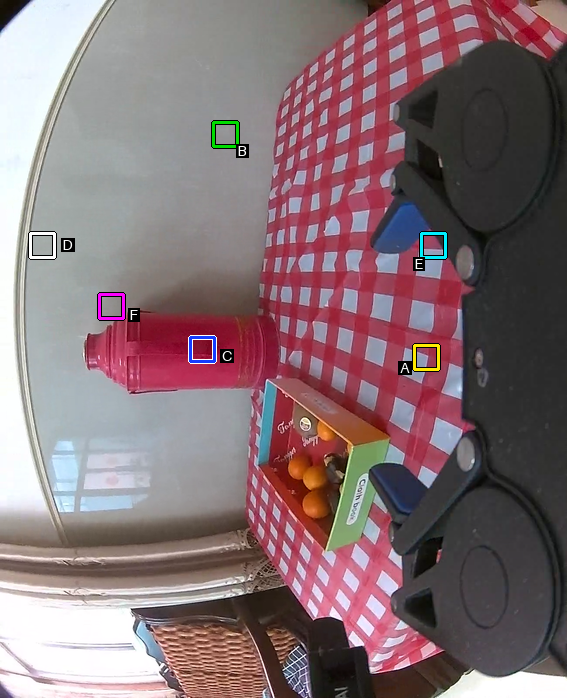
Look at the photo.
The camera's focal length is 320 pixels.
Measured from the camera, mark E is 0.30 m away.
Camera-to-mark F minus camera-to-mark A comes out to 0.28 m.
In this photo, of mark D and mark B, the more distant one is mark B.
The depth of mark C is 0.54 m.
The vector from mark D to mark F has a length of 0.22 m.
